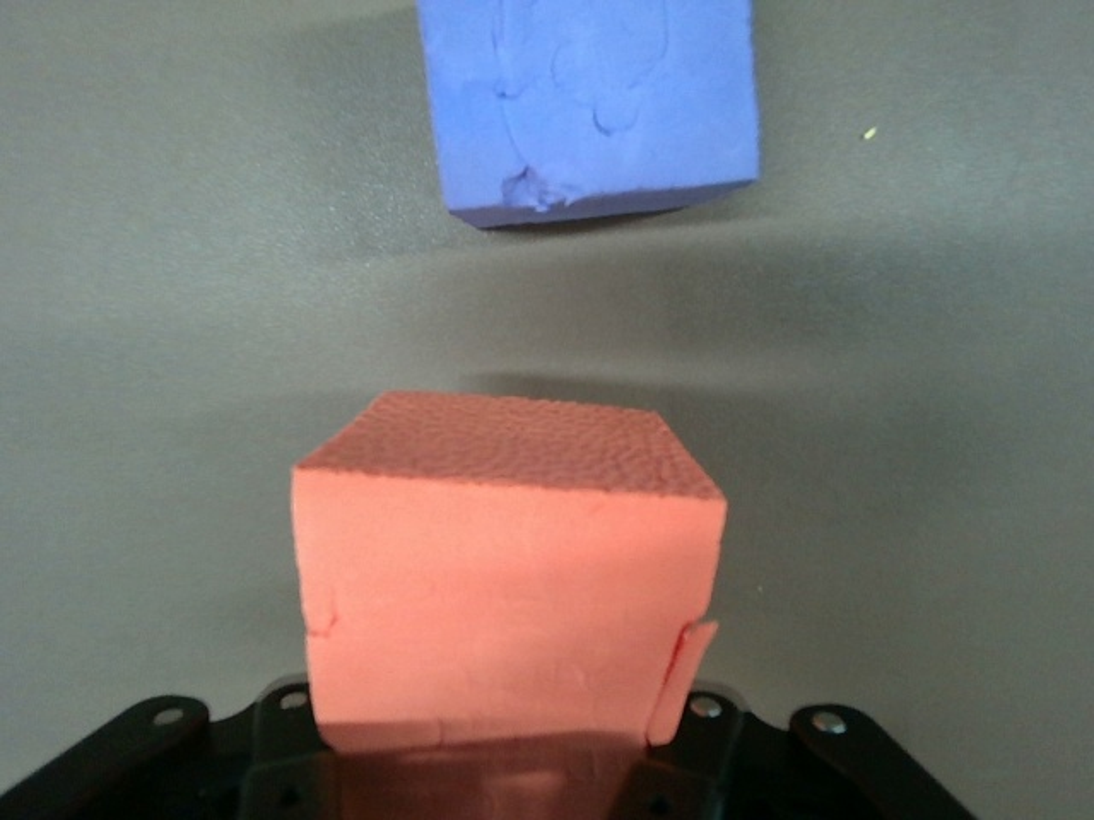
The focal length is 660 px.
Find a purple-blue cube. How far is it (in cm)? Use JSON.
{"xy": [578, 110], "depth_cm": 12.5}
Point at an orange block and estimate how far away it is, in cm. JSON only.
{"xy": [506, 556], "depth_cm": 9.5}
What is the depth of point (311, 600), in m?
0.10
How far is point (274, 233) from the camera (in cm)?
18.4
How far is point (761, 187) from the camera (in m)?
0.18
